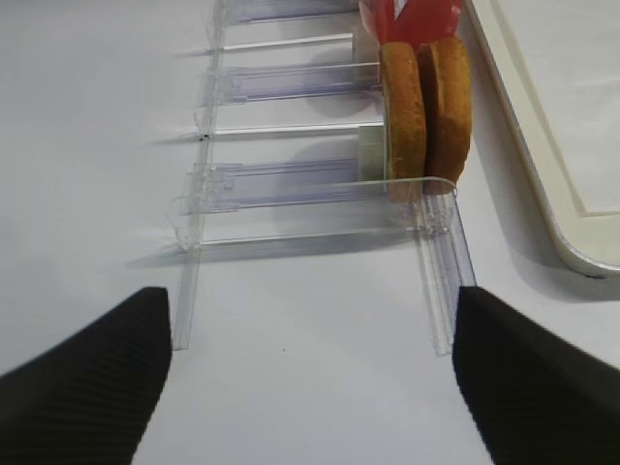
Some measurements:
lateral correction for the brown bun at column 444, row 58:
right by 74 mm
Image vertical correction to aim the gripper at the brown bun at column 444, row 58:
up
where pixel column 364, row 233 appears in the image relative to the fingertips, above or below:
above
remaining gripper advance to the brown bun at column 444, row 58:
173 mm
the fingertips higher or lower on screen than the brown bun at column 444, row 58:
lower
